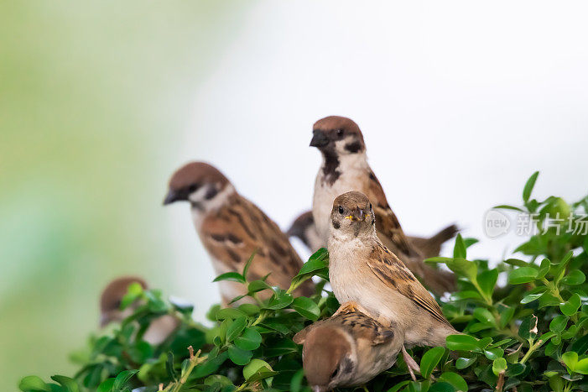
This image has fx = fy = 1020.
measured depth of the small bird partially hidden in leaves @ (380,277) (millimetres) = 588
